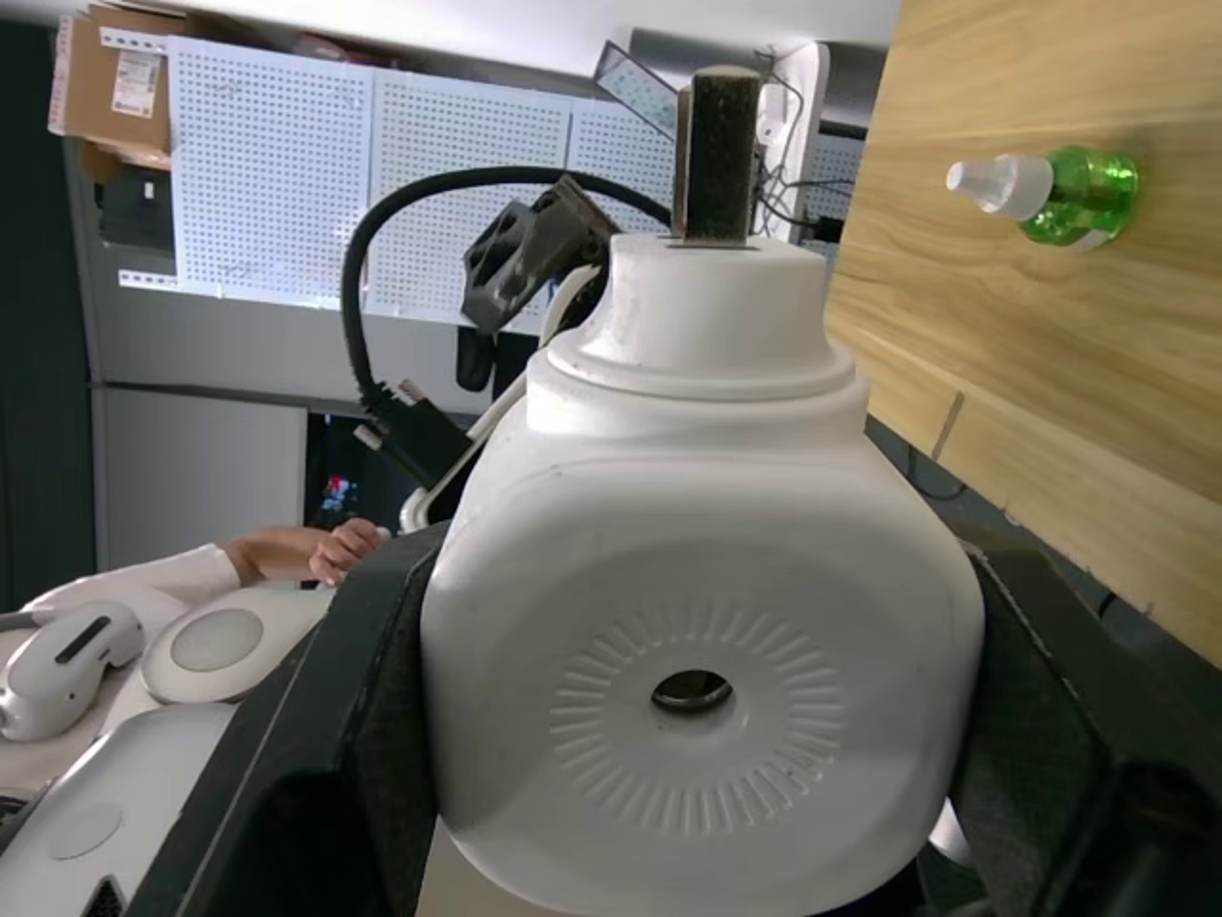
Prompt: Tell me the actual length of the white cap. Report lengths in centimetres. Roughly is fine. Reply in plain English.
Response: The longest measurement of the white cap is around 5 cm.

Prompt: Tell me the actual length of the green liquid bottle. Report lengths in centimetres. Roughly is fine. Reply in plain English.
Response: The longest measurement of the green liquid bottle is around 8 cm.

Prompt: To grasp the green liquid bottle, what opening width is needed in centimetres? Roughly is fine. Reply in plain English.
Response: Side to side, the width of the green liquid bottle is about 4 cm.

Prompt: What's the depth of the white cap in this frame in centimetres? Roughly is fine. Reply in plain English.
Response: The white cap lies at roughly 34 cm from the camera.

